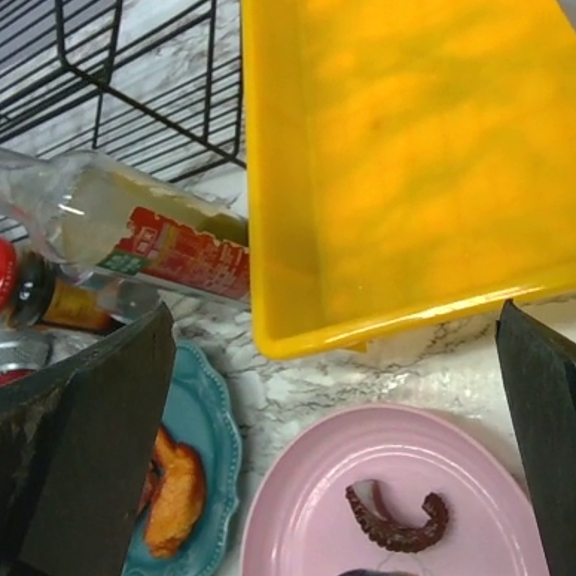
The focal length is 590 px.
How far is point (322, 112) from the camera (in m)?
0.460
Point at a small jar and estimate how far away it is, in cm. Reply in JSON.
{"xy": [8, 286], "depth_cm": 40.3}
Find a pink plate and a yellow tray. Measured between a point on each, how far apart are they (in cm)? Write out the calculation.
Pink plate: at (305, 539), depth ≈ 36.8 cm
Yellow tray: at (441, 174), depth ≈ 38.9 cm
Gap in the image plane ≈ 24.9 cm
Depth gap = 38.9 - 36.8 = 2.1 cm
Total distance = √(gap in the image plane² + depth gap²) = √(24.9² + 2.1²) = 25.0 cm
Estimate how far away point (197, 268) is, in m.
0.356
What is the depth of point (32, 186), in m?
0.298
